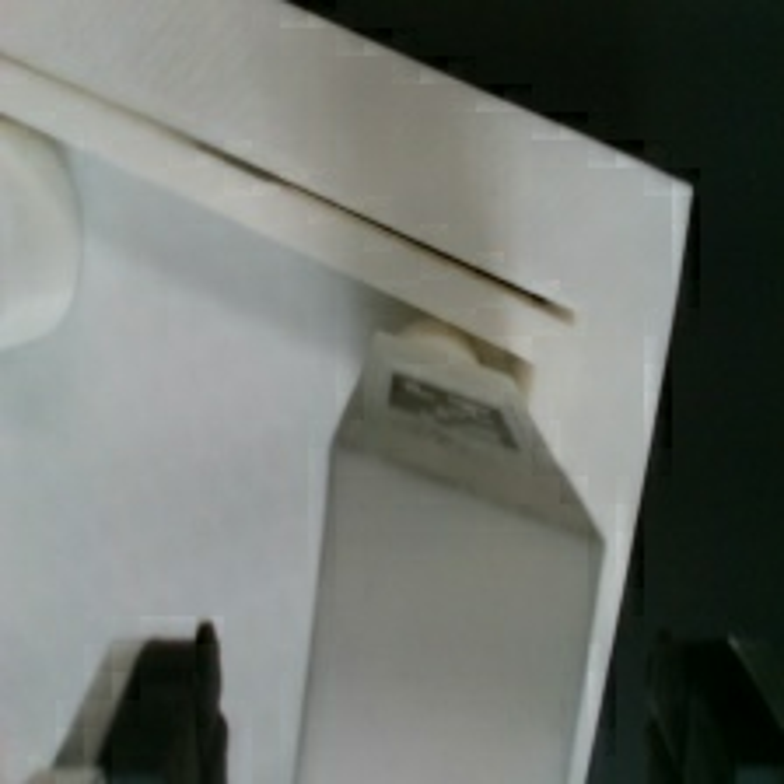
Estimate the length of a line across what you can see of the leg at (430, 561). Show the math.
True size: about 3.0 cm
Endpoints: (326, 550), (597, 580)
Size in pixels = sqrt((597 - 326)^2 + (580 - 550)^2) = 273 px
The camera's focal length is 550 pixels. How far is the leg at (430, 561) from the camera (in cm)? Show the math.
Distance from the camera = focal length * true size / size in pixels = 550 * 3.0 / 273 = 6.0 cm
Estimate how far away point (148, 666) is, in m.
0.074
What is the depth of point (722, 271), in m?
0.145
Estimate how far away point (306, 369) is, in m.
0.151
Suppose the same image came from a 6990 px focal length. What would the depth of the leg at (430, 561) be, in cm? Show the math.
Distance from the camera = focal length * true size / size in pixels = 6990 * 3.0 / 273 = 76.8 cm
